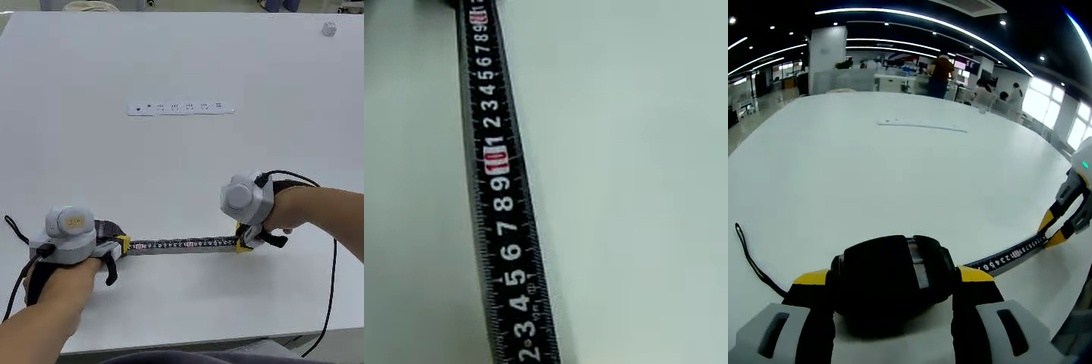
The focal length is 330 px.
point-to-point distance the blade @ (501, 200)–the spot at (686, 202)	8.4 centimetres
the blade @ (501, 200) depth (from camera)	12.8 centimetres
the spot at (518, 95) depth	16.3 centimetres
